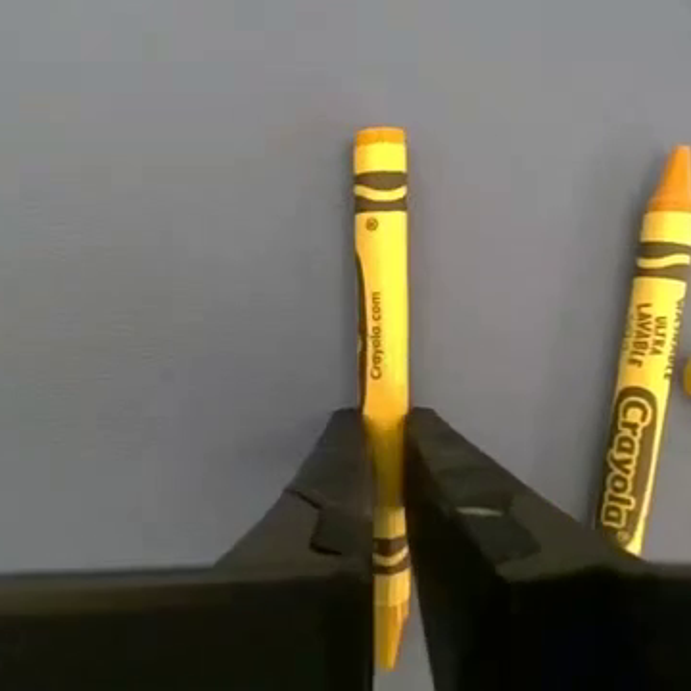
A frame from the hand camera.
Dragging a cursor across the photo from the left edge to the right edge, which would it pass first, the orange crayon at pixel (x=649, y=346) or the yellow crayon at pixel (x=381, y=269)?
the yellow crayon
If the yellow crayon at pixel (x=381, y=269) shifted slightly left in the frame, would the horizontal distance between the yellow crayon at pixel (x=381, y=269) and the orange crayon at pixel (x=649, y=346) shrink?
no
